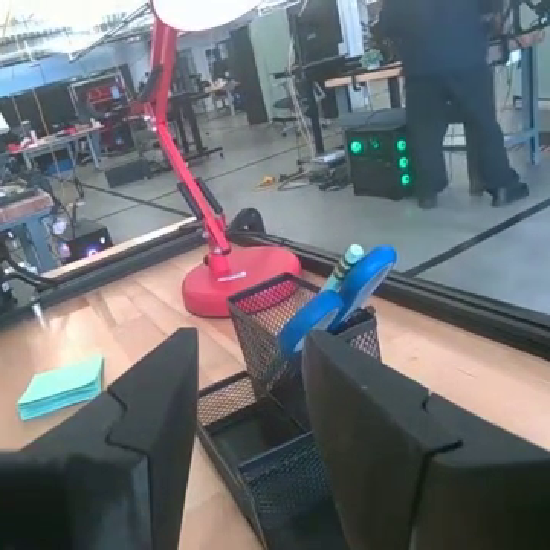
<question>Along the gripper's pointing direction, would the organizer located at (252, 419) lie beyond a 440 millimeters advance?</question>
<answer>No.</answer>
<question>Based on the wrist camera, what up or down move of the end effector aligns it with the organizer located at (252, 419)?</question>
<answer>Down: 181 millimeters.</answer>
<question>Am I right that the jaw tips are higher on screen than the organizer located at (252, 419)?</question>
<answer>Yes.</answer>
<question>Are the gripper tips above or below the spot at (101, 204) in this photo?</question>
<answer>Below.</answer>
